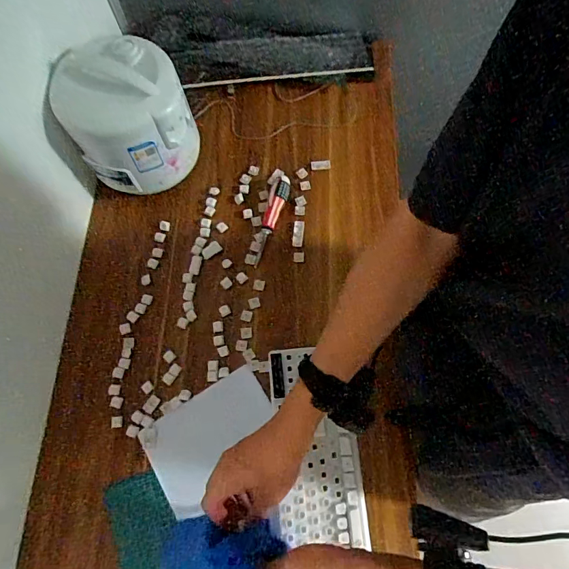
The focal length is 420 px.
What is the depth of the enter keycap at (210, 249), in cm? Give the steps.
Edge pixels: (203, 258), (221, 246)
Physical size ~ 4.1 cm
Size in pixels = sqrt((221 - 203)**2 + (258 - 246)**2) = 22 px
Distance from the camera = focal length * physical size / size in pixels = 420 * 4.1 / 22 = 78.3 cm
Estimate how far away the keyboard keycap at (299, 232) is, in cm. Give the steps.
Edge pixels: (299, 220), (296, 248)
Physical size ~ 5.1 cm
Size in pixels = sqrt((299 - 296)**2 + (248 - 220)**2) = 28 px
Distance from the camera = focal length * physical size / size in pixels = 420 * 5.1 / 28 = 76.5 cm
